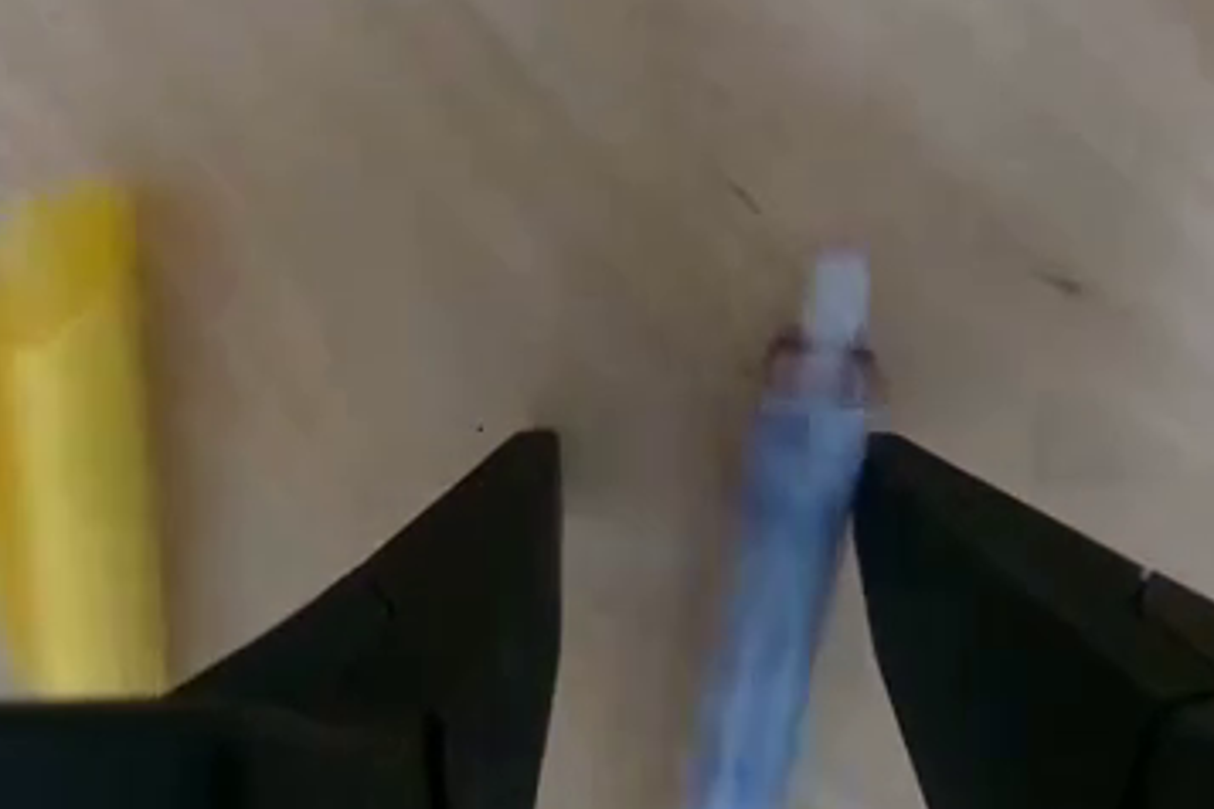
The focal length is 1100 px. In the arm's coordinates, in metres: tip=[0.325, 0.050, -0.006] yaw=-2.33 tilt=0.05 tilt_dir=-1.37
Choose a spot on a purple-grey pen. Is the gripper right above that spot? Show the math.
Purple-grey pen: at (780, 562)
Going straight down, the gripper lands at: (700, 458)
Error right in the image ≈ 0.007 m
Error up in the image ≈ -0.009 m
Image right, in the arm's axes = (cos(yaw), sin(yaw)) = (cos(-2.33), sin(-2.33)) = (-0.688, -0.725)
Image up, in the arm's axes = (-sin(yaw), cos(yaw)) = (0.725, -0.688)
Move = error right * image right + error up * image up = 0.007 * (-0.688, -0.725) + (-0.009) * (0.725, -0.688) = (-0.011, 0.001) m
New position = tip + move = (0.325, 0.050) + (-0.011, 0.001) = (0.314, 0.051) m
Distance to move = sqrt((-0.011)^2 + 0.001^2) = 0.011 m
Lined up (within 0.02 m)? 0.011 < 0.02, so yes
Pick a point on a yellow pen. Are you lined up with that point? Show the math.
Yellow pen: at (56, 487)
Going straight down, the gripper lands at: (700, 458)
Error right in the image ≈ -0.063 m
Error up in the image ≈ 0.001 m
Image right, in the arm's axes = (cos(yaw), sin(yaw)) = (cos(-2.33), sin(-2.33)) = (-0.688, -0.725)
Image up, in the arm's axes = (-sin(yaw), cos(yaw)) = (0.725, -0.688)
Move = error right * image right + error up * image up = -0.063 * (-0.688, -0.725) + 0.001 * (0.725, -0.688) = (0.044, 0.045) m
New position = tip + move = (0.325, 0.050) + (0.044, 0.045) = (0.369, 0.095) m
Distance to move = sqrt(0.044^2 + 0.045^2) = 0.063 m
Lined up (within 0.02 m)? 0.063 >= 0.02, so no
